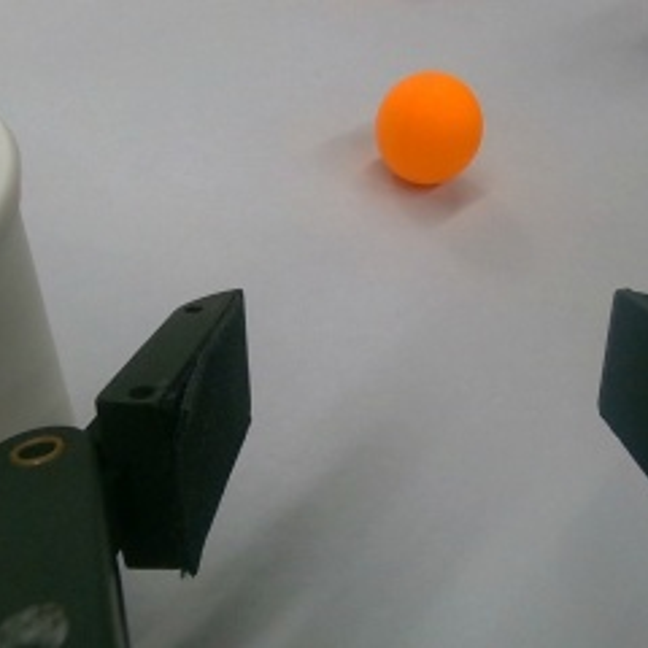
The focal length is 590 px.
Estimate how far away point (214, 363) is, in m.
0.083
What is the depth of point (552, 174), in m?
0.256
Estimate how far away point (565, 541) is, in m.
0.152
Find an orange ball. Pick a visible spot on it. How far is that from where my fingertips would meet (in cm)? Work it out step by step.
Where the fingertips would meet: pixel (419, 334), depth ~ 11.2 cm
Orange ball: pixel (427, 120), depth ~ 20.6 cm
Forward = object depth - fingertip depth = 20.6 - 11.2 = 9.4 cm
Right of the fingertips ~ 1.2 cm
Down from the fingertips ~ -7.4 cm
Straight-line distance = sqrt(forward**2 + right**2 + down**2) = sqrt(9.4**2 + 1.2**2 + (-7.4)**2) = 12.0 cm
